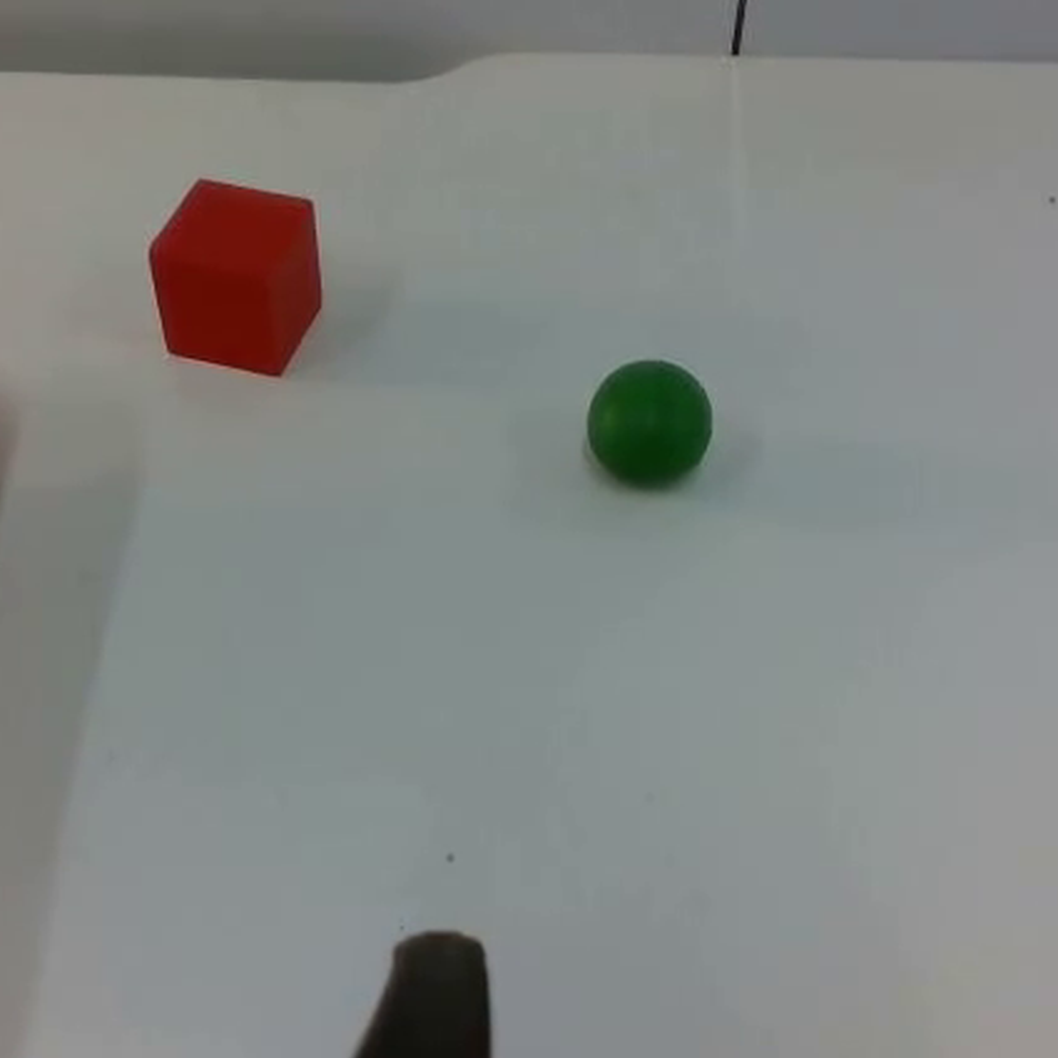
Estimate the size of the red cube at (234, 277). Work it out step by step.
Actual size ≈ 6.5 cm
Opposite edges: (218, 361), (252, 190)
Apparent size = √((252 - 218)² + (361 - 190)²) = 174 px
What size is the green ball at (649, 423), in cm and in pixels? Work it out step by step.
Actual size ≈ 4.3 cm
Opposite edges: (649, 362), (649, 486)
Apparent size = 486 - 362 = 124 px
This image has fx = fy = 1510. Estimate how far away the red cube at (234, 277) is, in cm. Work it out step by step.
Distance from the camera = focal length × actual size / apparent size = 1510 × 6.5 / 174 = 56.4 cm
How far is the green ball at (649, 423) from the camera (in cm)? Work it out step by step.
Distance from the camera = focal length × actual size / apparent size = 1510 × 4.3 / 124 = 52.4 cm
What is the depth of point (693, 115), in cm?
69.3
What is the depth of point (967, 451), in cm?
54.5
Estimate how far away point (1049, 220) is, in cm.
63.4
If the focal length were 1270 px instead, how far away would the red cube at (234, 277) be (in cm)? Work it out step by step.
Distance from the camera = focal length × actual size / apparent size = 1270 × 6.5 / 174 = 47.4 cm
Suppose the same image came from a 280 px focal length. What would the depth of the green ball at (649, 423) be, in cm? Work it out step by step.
Distance from the camera = focal length × actual size / apparent size = 280 × 4.3 / 124 = 9.7 cm
